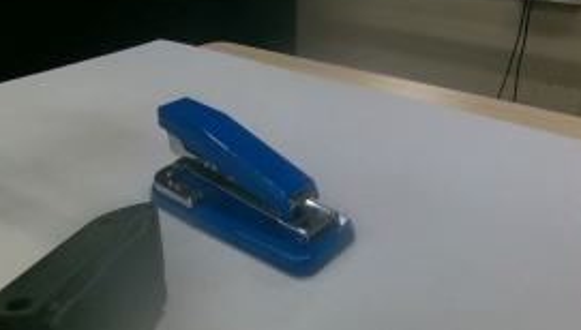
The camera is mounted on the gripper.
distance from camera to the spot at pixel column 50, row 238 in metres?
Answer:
Somewhere near 0.28 m.
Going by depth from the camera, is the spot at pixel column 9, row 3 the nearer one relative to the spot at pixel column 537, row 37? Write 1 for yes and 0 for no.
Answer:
1
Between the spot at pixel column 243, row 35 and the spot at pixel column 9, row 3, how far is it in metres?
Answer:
It comes to 0.59 m.
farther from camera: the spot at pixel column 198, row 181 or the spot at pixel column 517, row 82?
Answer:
The spot at pixel column 517, row 82 is further away.
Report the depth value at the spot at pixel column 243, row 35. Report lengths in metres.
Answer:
It's about 1.32 m away.
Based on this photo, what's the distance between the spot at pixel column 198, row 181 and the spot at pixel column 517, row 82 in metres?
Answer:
Close to 1.38 m.
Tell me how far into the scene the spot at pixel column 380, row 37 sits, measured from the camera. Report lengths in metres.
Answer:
Estimated at 1.61 m.
